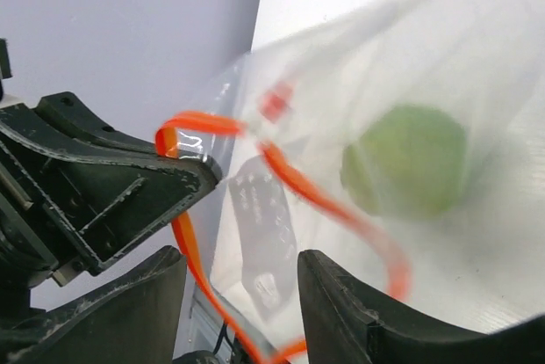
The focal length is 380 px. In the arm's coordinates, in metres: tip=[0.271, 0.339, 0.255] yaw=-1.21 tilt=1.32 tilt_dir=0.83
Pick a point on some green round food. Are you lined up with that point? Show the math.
Green round food: at (403, 171)
Spot straight below the gripper: (535, 266)
Error right in the image: about -0.105 m
Error up in the image: about 0.095 m
Image right, in the arm's axes = (cos(yaw), sin(yaw)) = (cos(-1.21), sin(-1.21)) = (0.353, -0.936)
Image up, in the arm's axes = (-sin(yaw), cos(yaw)) = (0.936, 0.353)
Move = error right * image right + error up * image up = -0.105 * (0.353, -0.936) + 0.095 * (0.936, 0.353) = (0.052, 0.132) m
Goal = tip + move = (0.271, 0.339) + (0.052, 0.132) = (0.323, 0.471) m
Distance to move = sqrt(0.052^2 + 0.132^2) = 0.142 m
Lined up (within 0.02 m)? 0.142 >= 0.02, so no
